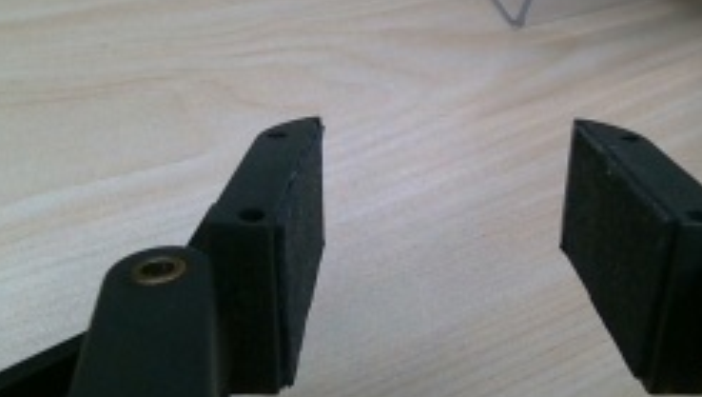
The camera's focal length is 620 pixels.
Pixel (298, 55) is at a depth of 18.8 centimeters.
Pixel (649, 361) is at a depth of 8.3 centimeters.
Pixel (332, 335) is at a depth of 14.6 centimeters.
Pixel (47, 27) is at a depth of 18.4 centimeters.
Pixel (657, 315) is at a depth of 8.0 centimeters.
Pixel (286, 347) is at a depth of 8.5 centimeters.
